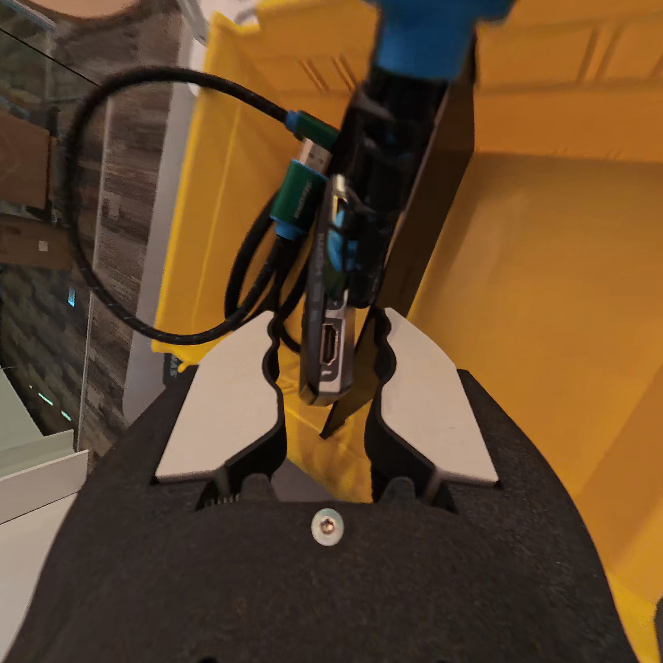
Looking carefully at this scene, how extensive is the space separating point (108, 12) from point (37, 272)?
13.400ft

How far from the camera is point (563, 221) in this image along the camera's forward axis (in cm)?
16.2

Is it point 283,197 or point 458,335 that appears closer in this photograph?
point 283,197

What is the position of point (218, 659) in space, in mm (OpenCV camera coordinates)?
(-15, 43, 36)

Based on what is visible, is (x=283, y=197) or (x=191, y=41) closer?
(x=283, y=197)

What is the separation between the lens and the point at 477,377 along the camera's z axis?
0.615 ft

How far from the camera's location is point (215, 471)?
0.202 ft

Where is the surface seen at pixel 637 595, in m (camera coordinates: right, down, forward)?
(0.126, 0.109, 0.114)

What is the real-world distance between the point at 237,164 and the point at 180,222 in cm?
5.7

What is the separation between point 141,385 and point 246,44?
0.426 meters

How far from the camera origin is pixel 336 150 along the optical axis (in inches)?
5.22

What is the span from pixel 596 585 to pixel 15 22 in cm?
526.8

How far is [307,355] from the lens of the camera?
10.2cm

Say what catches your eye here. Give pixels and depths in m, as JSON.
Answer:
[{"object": "dark patterned floor", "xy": [43, 323], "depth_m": 2.906}, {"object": "blurred blue plug", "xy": [423, 39], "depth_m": 0.047}, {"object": "black HDMI switch", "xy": [328, 355], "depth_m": 0.102}, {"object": "black divider", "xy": [430, 215], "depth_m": 0.159}, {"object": "yellow bin", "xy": [538, 287], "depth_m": 0.169}, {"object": "white ledge", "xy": [37, 470], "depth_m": 2.167}]

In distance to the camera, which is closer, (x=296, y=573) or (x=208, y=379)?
(x=296, y=573)

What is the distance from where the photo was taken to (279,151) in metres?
0.215

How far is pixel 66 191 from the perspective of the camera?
18.7 centimetres

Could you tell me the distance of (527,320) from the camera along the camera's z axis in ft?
0.566
